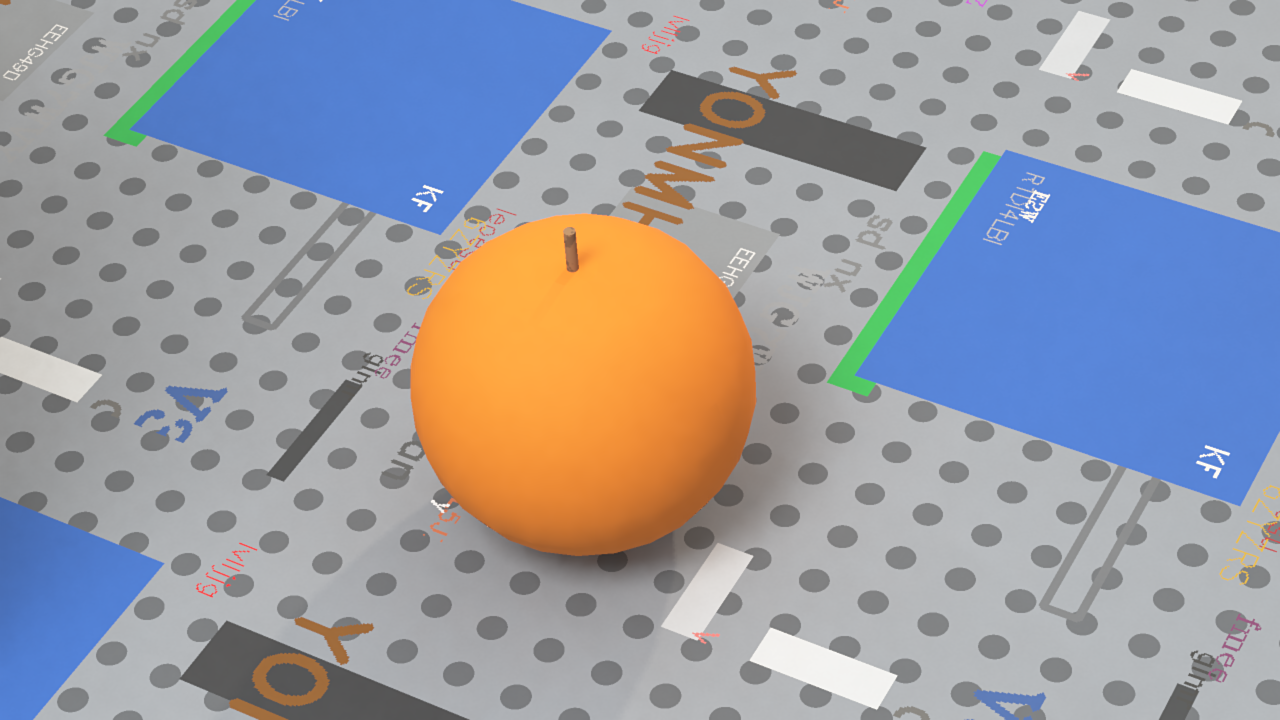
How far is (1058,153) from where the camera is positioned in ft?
2.342

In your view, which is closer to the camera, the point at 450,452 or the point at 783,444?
the point at 450,452

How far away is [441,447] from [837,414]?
3.95 inches

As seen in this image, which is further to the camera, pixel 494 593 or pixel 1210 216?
pixel 1210 216

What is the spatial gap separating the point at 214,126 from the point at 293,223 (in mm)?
44

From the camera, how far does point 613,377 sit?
0.585 metres

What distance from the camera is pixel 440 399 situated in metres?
0.598

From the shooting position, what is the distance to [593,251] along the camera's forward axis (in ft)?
1.968

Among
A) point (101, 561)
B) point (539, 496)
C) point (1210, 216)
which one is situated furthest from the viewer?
point (1210, 216)

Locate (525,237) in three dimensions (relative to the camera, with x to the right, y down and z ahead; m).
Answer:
(-0.024, -0.025, 0.607)

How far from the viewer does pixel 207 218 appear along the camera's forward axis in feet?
2.339

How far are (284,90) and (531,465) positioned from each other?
19.3cm

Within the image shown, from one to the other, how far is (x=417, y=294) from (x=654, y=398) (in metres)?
0.119

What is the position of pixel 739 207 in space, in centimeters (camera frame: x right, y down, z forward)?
(2.4, -3.6, 70.6)

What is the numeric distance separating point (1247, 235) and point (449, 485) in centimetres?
20.6

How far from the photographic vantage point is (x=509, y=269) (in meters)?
0.599

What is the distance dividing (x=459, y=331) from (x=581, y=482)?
0.040 metres

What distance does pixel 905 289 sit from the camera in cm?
68.3

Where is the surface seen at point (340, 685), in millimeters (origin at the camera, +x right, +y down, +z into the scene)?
(-62, 67, 609)

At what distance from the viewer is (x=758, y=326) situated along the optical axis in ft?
2.221

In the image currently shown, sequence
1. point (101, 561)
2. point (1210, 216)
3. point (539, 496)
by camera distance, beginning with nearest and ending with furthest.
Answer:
point (539, 496), point (101, 561), point (1210, 216)

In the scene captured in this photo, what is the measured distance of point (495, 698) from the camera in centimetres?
60.4
